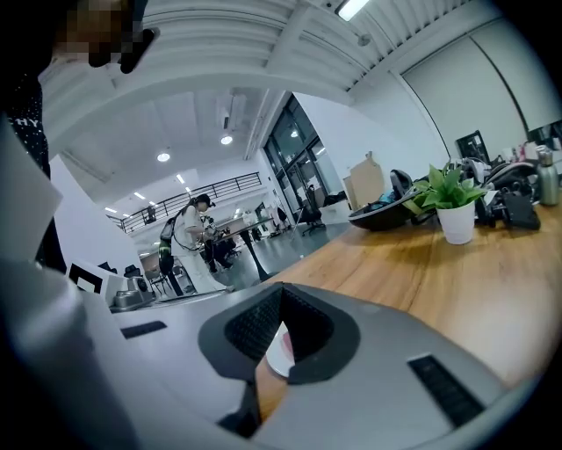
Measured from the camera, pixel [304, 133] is 157.5 inches away.
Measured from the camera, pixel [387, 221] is 18.1 inches away.
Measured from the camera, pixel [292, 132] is 172.5 inches away.
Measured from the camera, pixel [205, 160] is 215.1 inches away.
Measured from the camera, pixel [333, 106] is 96.2 inches away.
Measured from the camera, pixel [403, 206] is 14.5 inches away.
